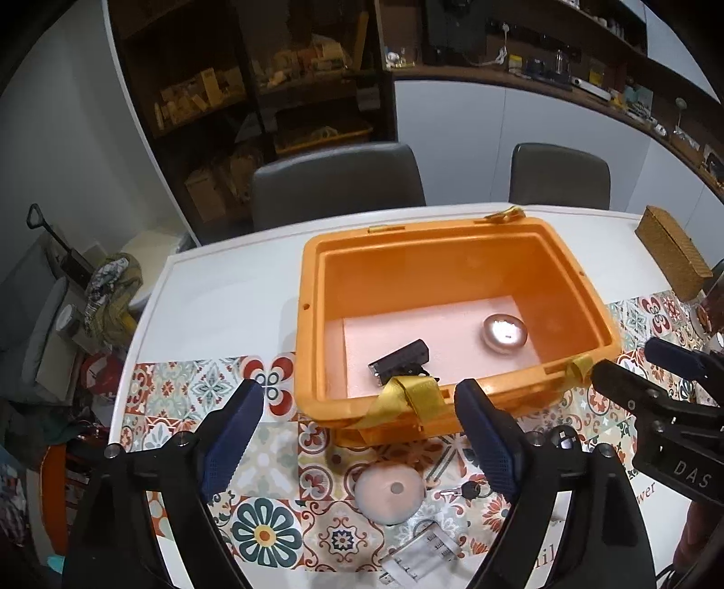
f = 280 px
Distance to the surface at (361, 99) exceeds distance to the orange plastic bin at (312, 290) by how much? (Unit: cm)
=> 80.9
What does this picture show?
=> A wide-angle view of a table with an orange plastic bin and a few small objects on it, with black gripper fingers reaching in from the edges.
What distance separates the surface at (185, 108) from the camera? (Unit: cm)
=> 64.4
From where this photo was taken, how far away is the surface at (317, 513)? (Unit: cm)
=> 24.6
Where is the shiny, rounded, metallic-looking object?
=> It is inside the orange bin, to the right of a black object.
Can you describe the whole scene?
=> A white table partly covered with colourful patterned tiles or a tile-print cover stands in a cluttered room, with an orange bin and several small items on top. Two dark chairs are on the far side, with shelves and a counter full of things behind them. Black gripper parts come in from the bottom and right of the view.
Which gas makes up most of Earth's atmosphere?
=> Nitrogen
